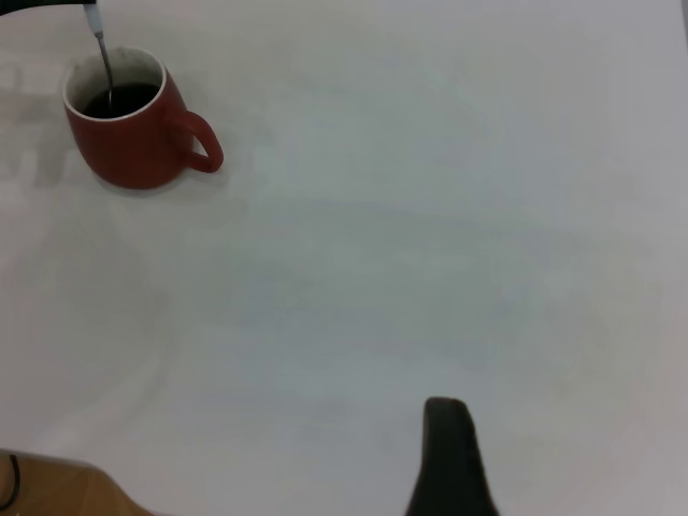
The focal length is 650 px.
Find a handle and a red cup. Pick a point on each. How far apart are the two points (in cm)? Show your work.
Handle: pixel (185, 120), depth ≈ 52.0 cm
Red cup: pixel (140, 149), depth ≈ 52.0 cm
Difference across the image ≈ 4.2 cm
Depth difference = 52.0 − 52.0 = 0.0 cm
Total distance = √(difference across the image² + depth difference²) = √(4.2² + 0.0²) = 4.2 cm
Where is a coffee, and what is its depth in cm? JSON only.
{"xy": [130, 97], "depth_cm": 55.2}
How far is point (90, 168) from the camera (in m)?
0.557
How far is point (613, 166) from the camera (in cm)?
58.3
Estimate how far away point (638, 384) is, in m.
0.484
